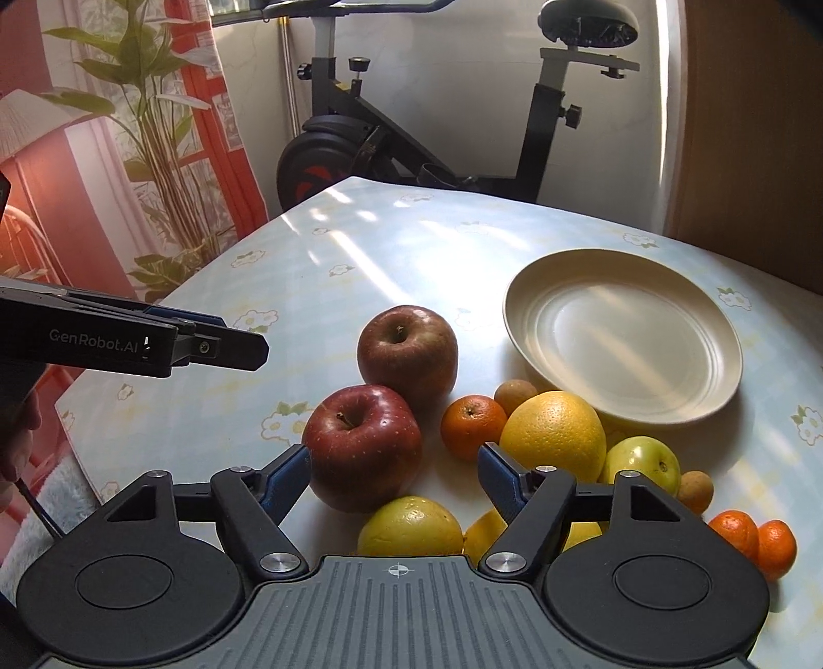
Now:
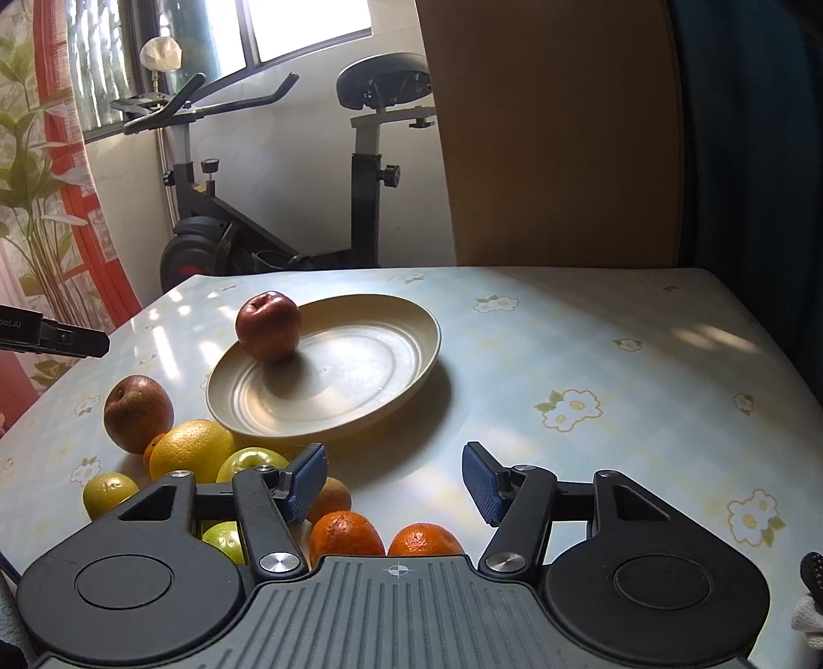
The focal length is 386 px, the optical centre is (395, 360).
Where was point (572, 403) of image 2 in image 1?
[810, 420]
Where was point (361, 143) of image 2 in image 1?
[546, 75]
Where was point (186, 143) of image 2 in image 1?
[331, 38]
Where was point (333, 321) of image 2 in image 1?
[603, 276]
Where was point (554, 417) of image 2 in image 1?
[804, 431]
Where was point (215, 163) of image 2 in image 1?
[364, 63]
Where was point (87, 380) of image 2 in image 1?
[240, 285]
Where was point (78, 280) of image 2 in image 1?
[196, 167]
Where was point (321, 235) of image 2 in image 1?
[464, 156]
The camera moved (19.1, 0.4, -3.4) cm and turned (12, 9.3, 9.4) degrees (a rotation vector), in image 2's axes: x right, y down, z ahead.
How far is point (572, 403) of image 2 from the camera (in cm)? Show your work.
Match in image 1: (810, 420)
Lens distortion: too large to triangulate
Estimated depth ≈ 24.3 cm
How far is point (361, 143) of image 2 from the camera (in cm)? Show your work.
Match in image 1: (546, 75)
Lens distortion: too large to triangulate
Estimated depth ≈ 75.7 cm
